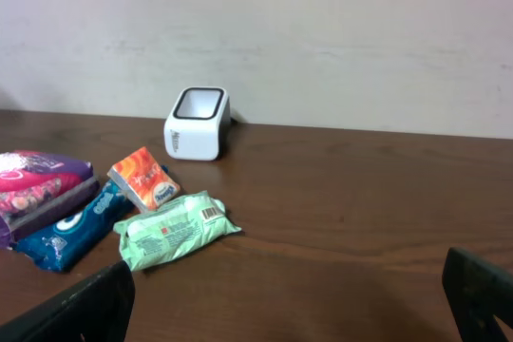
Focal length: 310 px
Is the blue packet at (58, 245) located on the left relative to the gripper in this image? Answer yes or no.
yes
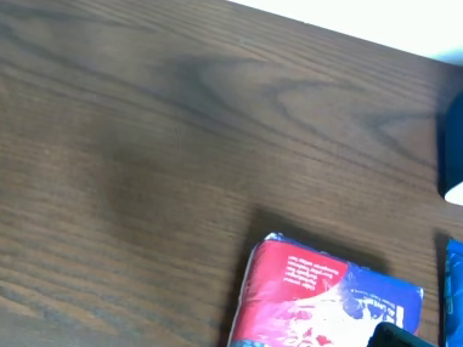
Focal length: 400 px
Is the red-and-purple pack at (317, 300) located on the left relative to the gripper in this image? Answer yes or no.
no
